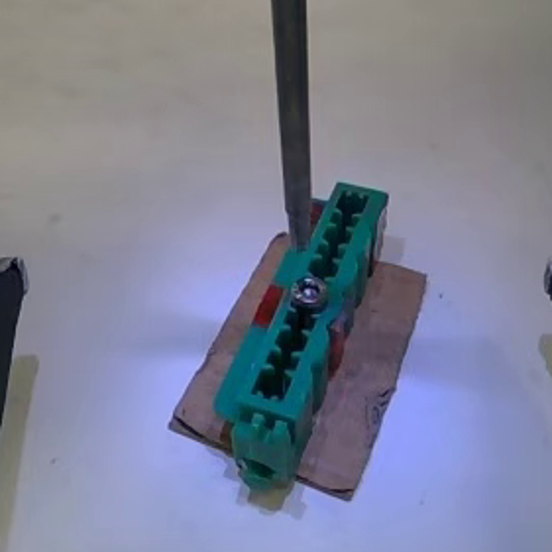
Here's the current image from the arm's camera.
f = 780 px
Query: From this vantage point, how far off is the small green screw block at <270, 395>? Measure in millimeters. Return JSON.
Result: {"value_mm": 99}
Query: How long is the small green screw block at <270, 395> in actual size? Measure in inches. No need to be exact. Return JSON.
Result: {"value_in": 2}
